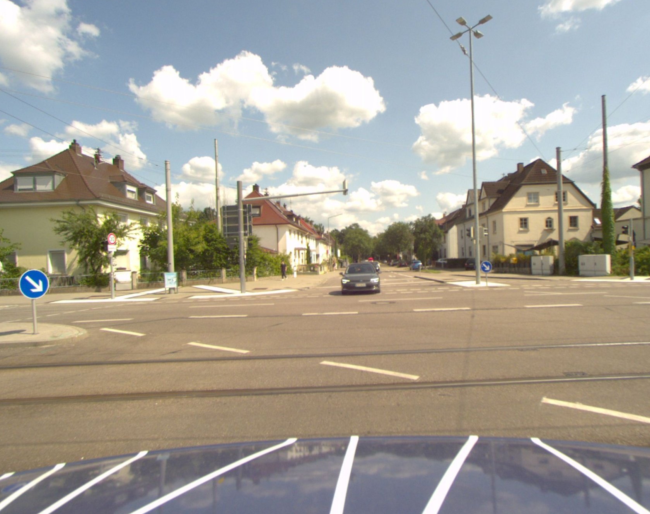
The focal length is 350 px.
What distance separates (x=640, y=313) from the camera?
25.3ft

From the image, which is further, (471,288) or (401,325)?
(471,288)

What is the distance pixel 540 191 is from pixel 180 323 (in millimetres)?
43177

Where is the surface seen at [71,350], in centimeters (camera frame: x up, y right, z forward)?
(-180, -483, 724)

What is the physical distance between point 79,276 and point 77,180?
7015 millimetres

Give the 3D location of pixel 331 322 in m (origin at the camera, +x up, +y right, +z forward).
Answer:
(-1.64, 0.20, 8.80)

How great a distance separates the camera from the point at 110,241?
19499 millimetres

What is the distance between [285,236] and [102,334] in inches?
1384

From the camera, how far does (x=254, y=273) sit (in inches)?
1233

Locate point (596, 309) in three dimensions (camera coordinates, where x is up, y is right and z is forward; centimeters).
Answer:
(-133, 695, 836)

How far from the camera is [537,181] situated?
3954 cm

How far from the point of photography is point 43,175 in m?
27.0

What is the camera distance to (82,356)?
6810mm

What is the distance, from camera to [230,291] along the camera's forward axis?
22.3 m

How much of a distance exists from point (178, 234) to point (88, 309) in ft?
32.1

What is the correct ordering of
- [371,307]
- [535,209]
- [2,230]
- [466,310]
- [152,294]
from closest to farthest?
1. [466,310]
2. [371,307]
3. [152,294]
4. [2,230]
5. [535,209]

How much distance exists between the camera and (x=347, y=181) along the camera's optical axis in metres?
19.9

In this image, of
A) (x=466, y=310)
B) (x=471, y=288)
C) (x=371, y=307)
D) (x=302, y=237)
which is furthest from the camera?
(x=302, y=237)

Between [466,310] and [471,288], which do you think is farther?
[471,288]

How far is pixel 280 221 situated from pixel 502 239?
1065 inches

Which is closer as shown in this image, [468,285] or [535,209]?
[468,285]

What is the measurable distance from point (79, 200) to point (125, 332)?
21.3 meters

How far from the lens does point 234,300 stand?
17.3 m
